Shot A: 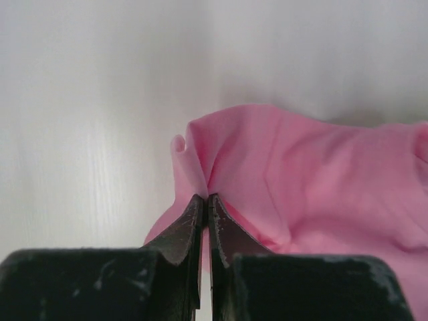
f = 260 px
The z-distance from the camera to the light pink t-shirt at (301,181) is 22.0 cm.
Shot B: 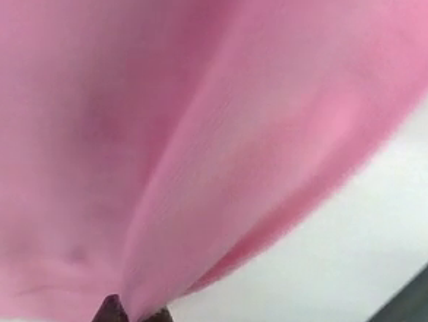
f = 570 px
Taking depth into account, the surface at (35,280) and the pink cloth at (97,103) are 7.8 cm apart.
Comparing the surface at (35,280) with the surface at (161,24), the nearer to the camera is the surface at (161,24).
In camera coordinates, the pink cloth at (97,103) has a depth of 11.8 cm.
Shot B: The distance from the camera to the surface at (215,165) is 12.8 cm.
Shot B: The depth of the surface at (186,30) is 10.6 cm.
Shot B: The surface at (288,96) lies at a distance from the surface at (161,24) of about 2.8 cm.
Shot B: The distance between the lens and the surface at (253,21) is 10.4 cm.
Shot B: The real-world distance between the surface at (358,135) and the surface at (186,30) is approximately 4.1 cm.
